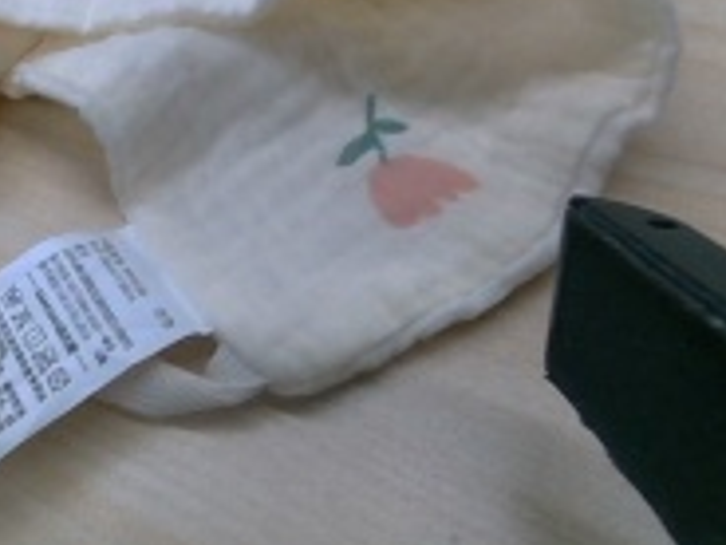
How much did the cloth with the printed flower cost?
I can't tell what the cloth cost from the photo.

Looking at this photo, what's the depth of the care label at 57,345?
It's about 13.0 cm away.

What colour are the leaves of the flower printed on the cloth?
The leaves are dark green.

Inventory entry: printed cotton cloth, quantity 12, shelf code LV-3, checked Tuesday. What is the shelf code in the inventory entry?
LV-3

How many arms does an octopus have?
An octopus has eight arms.

Which is closer to where the photo was taken from, the spot at 633,258 or the spot at 234,136?
the spot at 633,258

Need the farther of the spot at 301,507 and the spot at 329,211 from the camera.
The spot at 329,211 is more distant.

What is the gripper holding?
It doesn't appear to be holding anything in this view.

